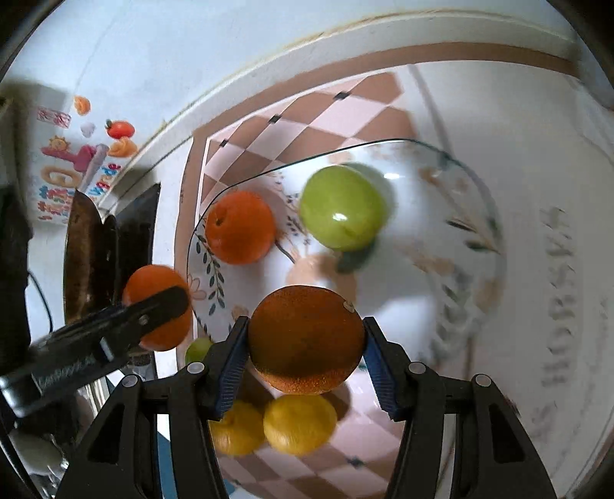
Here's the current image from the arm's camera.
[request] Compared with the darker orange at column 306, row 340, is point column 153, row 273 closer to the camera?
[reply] No
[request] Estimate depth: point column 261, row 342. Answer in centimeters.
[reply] I'd estimate 9.1 centimeters.
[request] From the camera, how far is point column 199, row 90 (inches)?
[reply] About 9.5 inches from the camera.
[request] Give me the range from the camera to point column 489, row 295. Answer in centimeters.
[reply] The depth is 10.9 centimeters.
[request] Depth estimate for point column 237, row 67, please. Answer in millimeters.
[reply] Maybe 214 millimeters.
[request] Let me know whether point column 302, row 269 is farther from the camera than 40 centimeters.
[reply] No
